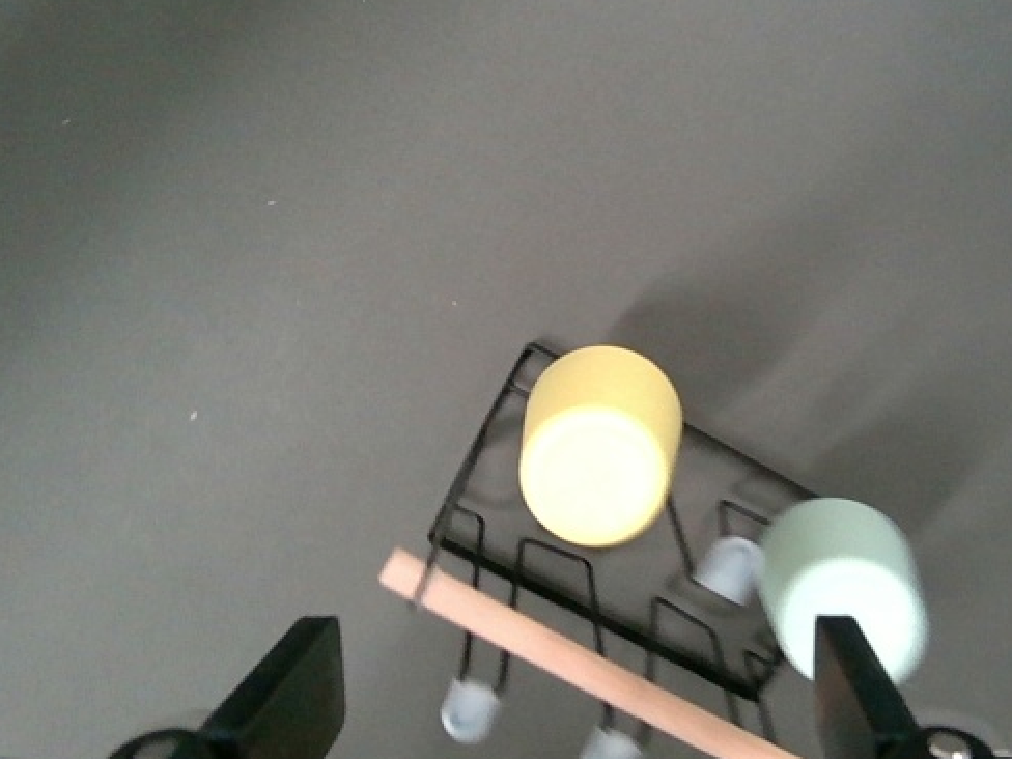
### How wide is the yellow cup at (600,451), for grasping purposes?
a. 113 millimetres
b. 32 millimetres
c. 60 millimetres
c. 60 millimetres

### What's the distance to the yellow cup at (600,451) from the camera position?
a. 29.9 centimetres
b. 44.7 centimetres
a. 29.9 centimetres

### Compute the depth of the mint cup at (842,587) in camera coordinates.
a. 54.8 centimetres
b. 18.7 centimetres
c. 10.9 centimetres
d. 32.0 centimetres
d. 32.0 centimetres

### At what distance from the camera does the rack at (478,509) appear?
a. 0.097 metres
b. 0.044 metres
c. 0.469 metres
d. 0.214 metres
c. 0.469 metres

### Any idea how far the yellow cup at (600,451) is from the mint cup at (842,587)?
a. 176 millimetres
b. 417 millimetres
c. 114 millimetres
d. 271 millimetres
c. 114 millimetres

